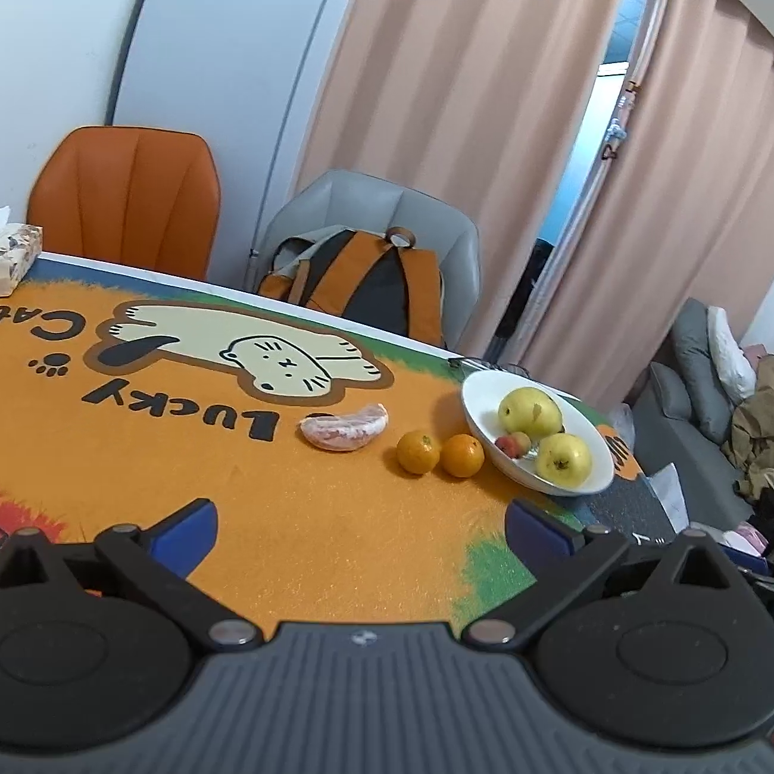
The white plate seen at (x=484, y=388), as compared with the peeled citrus segment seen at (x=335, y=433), is found further to the right in the image.
Sliding the backpack seen at (x=365, y=278) over to the peeled citrus segment would move it in the image in this vertical direction: down.
Distance to the camera of the backpack seen at (x=365, y=278), compared with the white plate seen at (x=484, y=388): farther.
